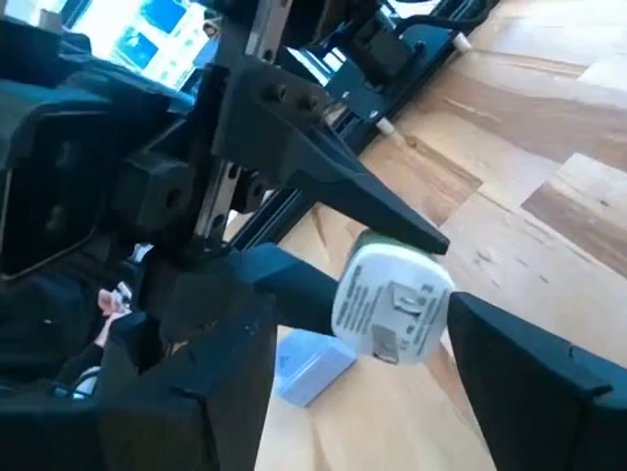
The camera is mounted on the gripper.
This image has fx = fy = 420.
Seen from the camera, of the point at [241, 80] and the point at [409, 111] the further one is the point at [409, 111].
Measured from the camera, the farther of the point at [190, 237] and the point at [532, 270] is the point at [532, 270].
In camera coordinates, the point at [438, 419] has a depth of 21.6cm.
Of the point at [575, 446] and the point at [290, 144], the more remote from the camera is the point at [290, 144].
Straight-line distance, the point at [290, 144] to the point at [190, 237]: 5.6cm.
The real-world distance between the point at [575, 446] and the point at [532, 270] is approximately 18.2cm.
The 3D distance between the point at [409, 111] and the point at [438, 419] comes to 30.3cm.
